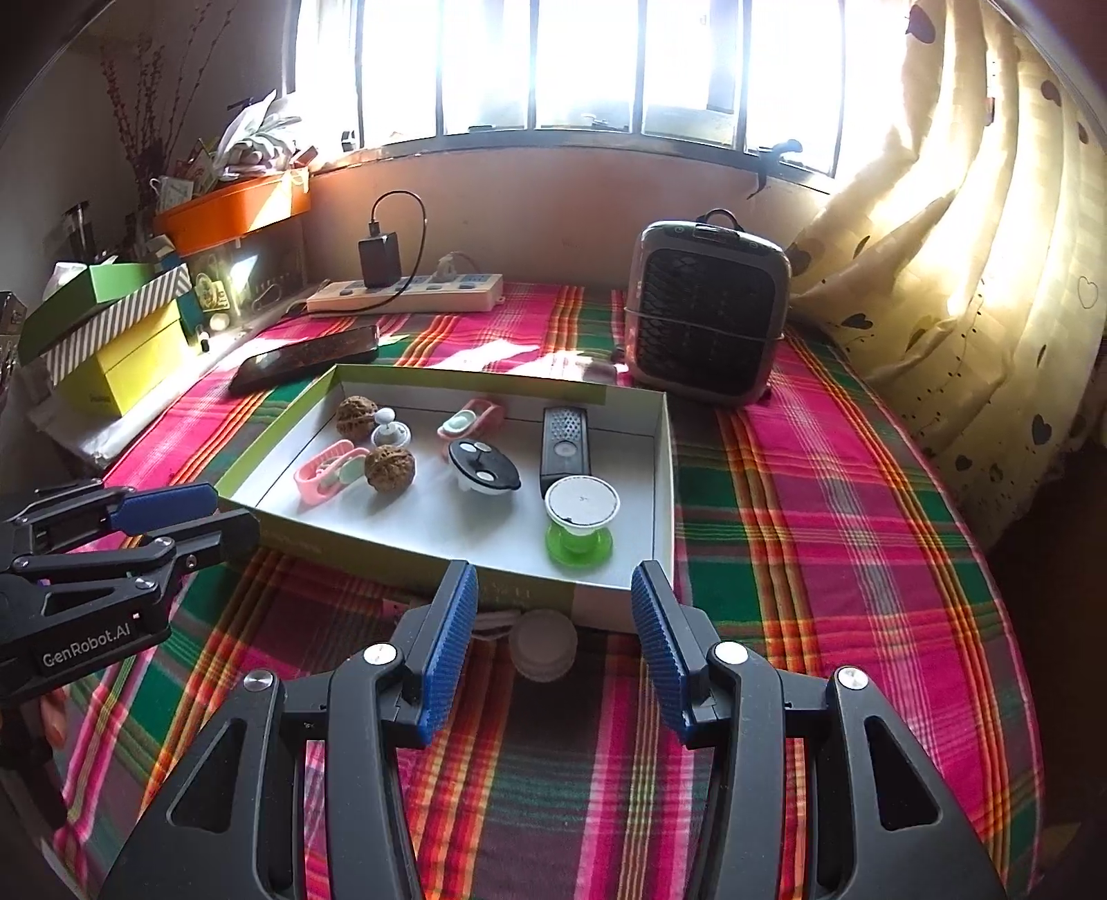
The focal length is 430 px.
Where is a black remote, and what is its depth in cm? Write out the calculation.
Pixel: (562, 423)
Edges: (542, 452), (588, 452)
Apparent size = 588 - 542 = 46 px
Physical size ≈ 2.5 cm
Depth = focal length * physical size / apparent size = 430 * 2.5 / 46 = 23.4 cm
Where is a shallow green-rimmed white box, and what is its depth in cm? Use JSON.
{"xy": [428, 538], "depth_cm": 21.1}
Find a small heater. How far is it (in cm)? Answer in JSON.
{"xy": [709, 289], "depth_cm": 25.8}
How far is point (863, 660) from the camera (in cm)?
15.2
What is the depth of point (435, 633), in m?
0.085
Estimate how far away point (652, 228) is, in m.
0.264
